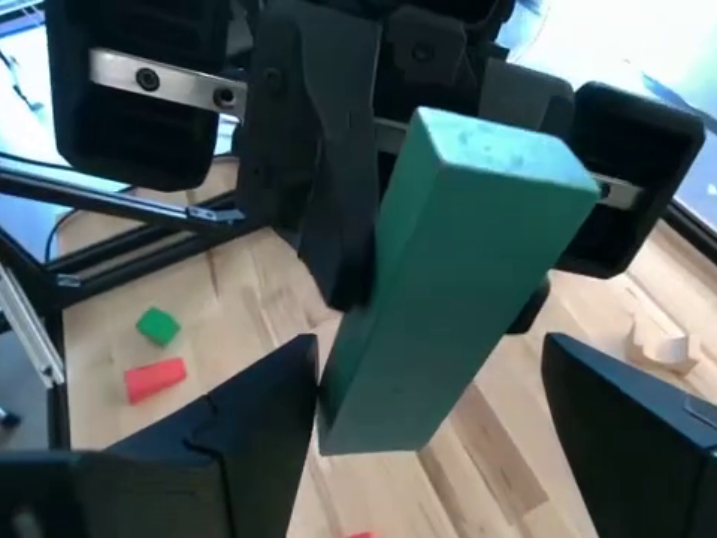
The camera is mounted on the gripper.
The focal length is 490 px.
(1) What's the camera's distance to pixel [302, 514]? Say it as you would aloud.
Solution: four hundred forty-six millimetres
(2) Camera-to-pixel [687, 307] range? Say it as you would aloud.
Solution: five hundred eleven millimetres
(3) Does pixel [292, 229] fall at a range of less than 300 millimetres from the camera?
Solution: yes
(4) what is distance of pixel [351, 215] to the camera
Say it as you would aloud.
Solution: eighty-two millimetres
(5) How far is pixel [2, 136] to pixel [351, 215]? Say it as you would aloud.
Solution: three thousand one hundred thirty-three millimetres
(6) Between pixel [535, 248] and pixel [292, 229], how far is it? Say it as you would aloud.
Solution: sixty-four millimetres
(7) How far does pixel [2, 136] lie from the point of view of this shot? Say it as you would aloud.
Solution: two thousand five hundred fifty-nine millimetres
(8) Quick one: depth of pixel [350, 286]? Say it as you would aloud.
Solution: eighty-one millimetres
